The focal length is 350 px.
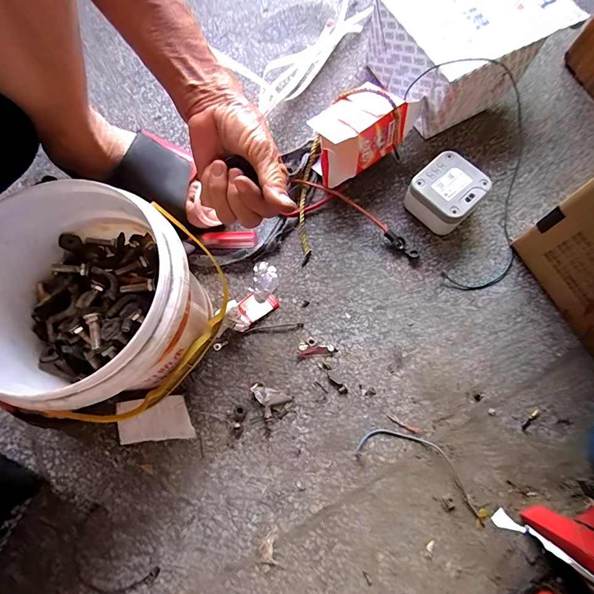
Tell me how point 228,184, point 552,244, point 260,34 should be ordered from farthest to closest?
point 260,34
point 552,244
point 228,184

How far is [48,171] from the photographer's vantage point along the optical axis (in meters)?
0.482

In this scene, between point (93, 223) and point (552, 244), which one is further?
point (552, 244)

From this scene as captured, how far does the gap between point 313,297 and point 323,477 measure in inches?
7.57

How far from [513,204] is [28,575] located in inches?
26.48

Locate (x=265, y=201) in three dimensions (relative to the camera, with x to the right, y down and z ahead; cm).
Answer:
(-2.5, -7.6, 27.9)

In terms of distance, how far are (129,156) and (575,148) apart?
1.789ft

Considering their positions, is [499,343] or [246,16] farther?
[246,16]

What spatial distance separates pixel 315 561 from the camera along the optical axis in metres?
0.339

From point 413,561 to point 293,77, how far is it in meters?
0.603

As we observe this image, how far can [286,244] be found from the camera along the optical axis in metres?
0.432

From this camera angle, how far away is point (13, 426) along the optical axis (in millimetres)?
388

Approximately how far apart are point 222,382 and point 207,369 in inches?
0.93

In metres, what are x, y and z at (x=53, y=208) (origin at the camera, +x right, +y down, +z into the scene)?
(-0.206, -0.075, 0.295)

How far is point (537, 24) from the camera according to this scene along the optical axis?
0.385 metres

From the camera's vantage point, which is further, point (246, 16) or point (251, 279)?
point (246, 16)

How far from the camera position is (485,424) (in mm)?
367

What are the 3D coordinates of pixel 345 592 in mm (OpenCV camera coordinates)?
(47, 281, 331)

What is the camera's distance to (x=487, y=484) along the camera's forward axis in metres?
0.349

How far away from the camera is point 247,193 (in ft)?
0.911

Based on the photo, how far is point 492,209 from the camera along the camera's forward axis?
434mm

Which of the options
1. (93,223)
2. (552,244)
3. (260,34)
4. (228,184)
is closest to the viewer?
(228,184)

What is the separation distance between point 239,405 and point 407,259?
0.258m
